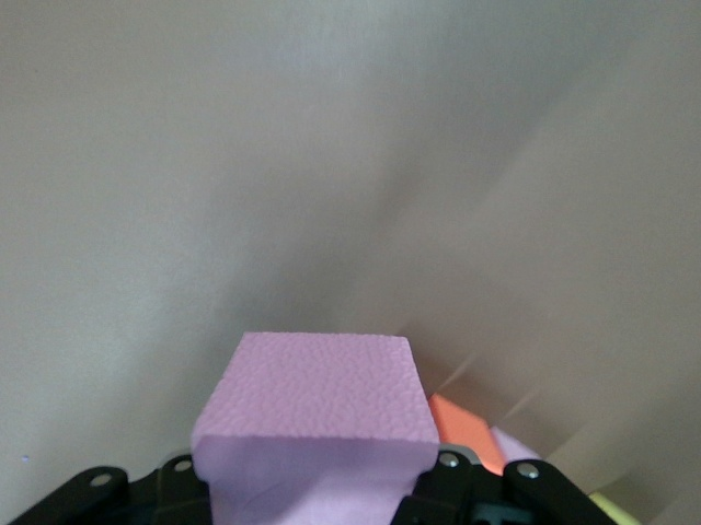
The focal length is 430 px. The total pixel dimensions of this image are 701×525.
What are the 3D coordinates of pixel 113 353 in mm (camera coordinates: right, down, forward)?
(-191, 72, 335)

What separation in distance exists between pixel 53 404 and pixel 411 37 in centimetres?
39.5

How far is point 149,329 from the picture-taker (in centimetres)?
32.8

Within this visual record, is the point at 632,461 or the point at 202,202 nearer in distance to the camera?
the point at 202,202

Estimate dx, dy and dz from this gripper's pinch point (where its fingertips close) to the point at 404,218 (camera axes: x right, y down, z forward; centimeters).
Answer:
(4.8, -9.2, 13.8)

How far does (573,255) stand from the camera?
1.041 ft

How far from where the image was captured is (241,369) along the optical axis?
0.130 meters

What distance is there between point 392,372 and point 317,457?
0.040 m

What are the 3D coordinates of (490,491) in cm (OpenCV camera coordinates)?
(3.5, 5.8, 10.7)

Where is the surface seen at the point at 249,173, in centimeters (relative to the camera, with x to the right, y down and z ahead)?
(-7.0, -6.2, 28.6)

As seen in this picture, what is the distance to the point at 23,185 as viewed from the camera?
284 mm

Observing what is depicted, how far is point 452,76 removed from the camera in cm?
26.8

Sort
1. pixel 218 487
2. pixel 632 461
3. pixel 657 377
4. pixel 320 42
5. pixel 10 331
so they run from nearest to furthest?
pixel 218 487 < pixel 320 42 < pixel 10 331 < pixel 657 377 < pixel 632 461

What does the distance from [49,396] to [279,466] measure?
345mm

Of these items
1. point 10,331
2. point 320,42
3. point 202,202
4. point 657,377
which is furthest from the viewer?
point 657,377

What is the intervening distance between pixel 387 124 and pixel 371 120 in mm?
10

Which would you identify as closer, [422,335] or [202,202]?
[202,202]

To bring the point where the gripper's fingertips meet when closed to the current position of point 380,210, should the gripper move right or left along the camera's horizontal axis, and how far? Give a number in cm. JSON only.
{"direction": "right", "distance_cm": 3.0}

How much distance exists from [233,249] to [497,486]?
24.2cm

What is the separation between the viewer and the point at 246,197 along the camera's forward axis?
29.2 centimetres

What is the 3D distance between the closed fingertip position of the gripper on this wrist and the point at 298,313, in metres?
0.168

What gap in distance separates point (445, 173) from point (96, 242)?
251 mm

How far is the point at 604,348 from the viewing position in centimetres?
34.9

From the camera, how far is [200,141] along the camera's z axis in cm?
27.8

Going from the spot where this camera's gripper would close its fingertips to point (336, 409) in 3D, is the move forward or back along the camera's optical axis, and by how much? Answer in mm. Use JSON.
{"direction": "back", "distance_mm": 53}

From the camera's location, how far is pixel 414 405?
11.7 centimetres

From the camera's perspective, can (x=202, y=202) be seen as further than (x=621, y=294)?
No
